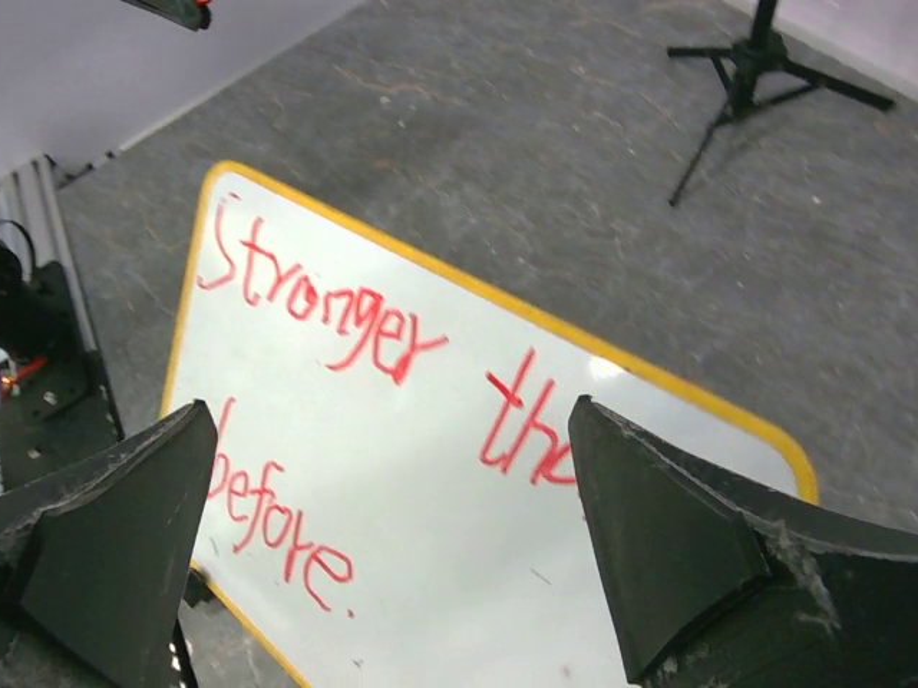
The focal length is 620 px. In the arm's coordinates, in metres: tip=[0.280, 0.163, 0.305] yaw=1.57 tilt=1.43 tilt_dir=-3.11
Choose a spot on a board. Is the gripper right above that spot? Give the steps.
Board: pixel (392, 552)
Going straight down, the gripper lands at: (484, 558)
Offset right in the image ≈ -0.051 m
Offset up in the image ≈ 0.011 m
Image right, in the arm's axes = (cos(yaw), sin(yaw)) = (cos(1.57), sin(1.57)) = (0.001, 1.000)
Image up, in the arm's axes = (-sin(yaw), cos(yaw)) = (-1.000, 0.001)
Move = offset right × image right + offset up × image up = -0.051 × (0.001, 1.000) + 0.011 × (-1.000, 0.001) = (-0.011, -0.051) m
New position = tip + move = (0.280, 0.163) + (-0.011, -0.051) = (0.269, 0.112) m
Length of the move = √((-0.011)² + (-0.051)²) = 0.052 m
Lined up (within 0.02 m)? 0.052 ≥ 0.02, so no
